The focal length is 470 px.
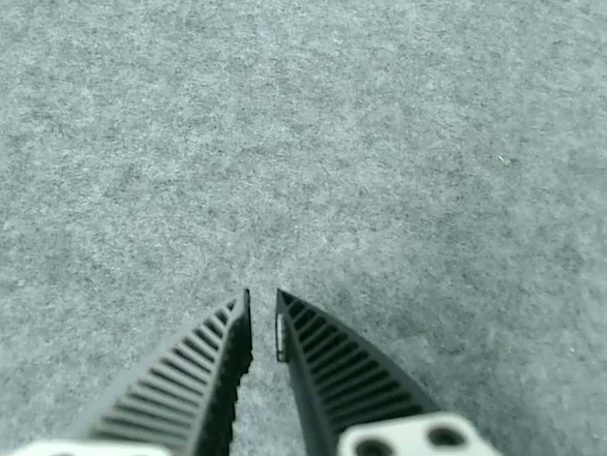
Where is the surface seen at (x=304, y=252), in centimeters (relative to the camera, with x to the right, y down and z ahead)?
(0.0, 0.9, 16.9)

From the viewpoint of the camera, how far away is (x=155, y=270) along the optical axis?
162 millimetres

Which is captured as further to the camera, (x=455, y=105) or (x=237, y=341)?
(x=455, y=105)

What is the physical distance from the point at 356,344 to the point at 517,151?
0.387 ft

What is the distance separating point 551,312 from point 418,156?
7.3 centimetres

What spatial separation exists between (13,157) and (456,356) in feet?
0.56

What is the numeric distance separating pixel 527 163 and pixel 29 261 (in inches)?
7.15

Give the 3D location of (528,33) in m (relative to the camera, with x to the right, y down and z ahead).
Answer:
(0.091, -0.079, 0.192)

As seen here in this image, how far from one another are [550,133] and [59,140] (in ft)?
0.60

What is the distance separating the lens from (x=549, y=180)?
176mm

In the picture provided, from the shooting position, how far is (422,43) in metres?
0.19

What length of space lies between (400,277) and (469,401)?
0.05 metres

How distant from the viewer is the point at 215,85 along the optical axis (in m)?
0.18

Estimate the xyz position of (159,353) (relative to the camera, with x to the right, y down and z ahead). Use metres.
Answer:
(-0.029, 0.026, 0.096)

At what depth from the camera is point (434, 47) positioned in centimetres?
19.1

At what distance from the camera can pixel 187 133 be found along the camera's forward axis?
7.00 inches

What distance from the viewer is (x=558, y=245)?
0.17 metres

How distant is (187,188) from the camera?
0.565 ft

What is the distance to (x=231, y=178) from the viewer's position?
0.575ft

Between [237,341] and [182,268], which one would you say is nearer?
[237,341]
